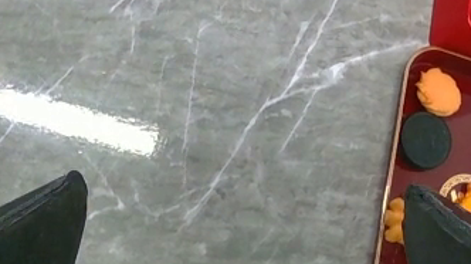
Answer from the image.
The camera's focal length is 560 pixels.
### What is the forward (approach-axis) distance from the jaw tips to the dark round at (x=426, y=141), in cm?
18.8 cm.

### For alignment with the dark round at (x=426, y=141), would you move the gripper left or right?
Right.

